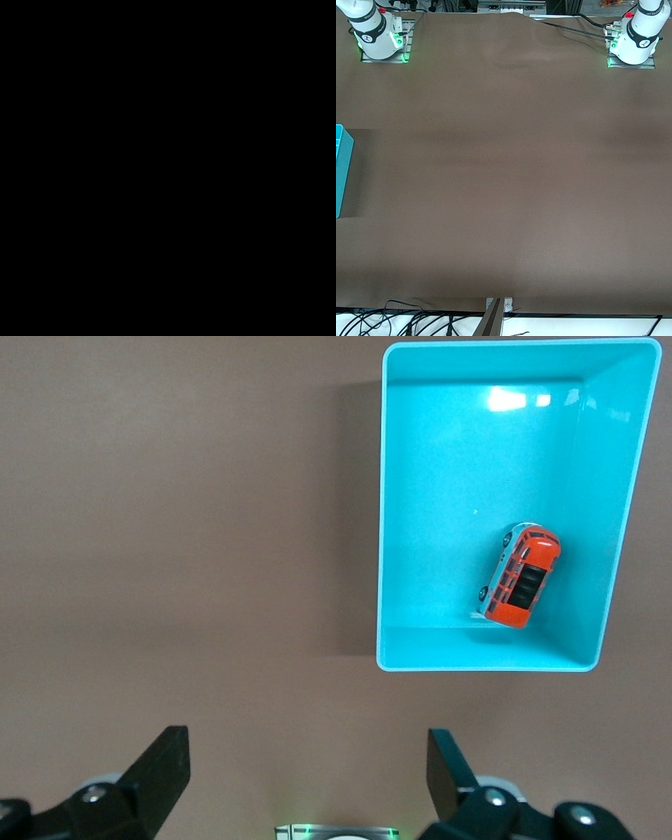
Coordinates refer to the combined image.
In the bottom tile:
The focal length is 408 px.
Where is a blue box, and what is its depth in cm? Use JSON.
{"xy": [485, 661], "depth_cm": 45.0}
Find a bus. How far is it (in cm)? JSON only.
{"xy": [521, 576], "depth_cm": 46.0}
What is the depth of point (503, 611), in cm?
47.9
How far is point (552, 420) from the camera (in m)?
0.46
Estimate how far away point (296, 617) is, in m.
0.54
